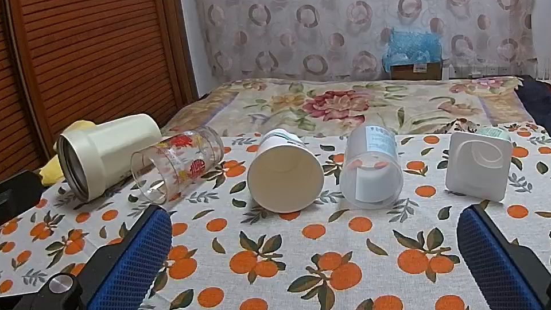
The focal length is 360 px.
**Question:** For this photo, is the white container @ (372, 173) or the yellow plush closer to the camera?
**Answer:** the white container

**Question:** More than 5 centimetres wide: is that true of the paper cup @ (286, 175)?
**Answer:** yes

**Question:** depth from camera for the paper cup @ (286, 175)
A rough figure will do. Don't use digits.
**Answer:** thirty-two centimetres

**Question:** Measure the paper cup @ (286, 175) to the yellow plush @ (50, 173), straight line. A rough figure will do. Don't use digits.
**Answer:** fifty-six centimetres

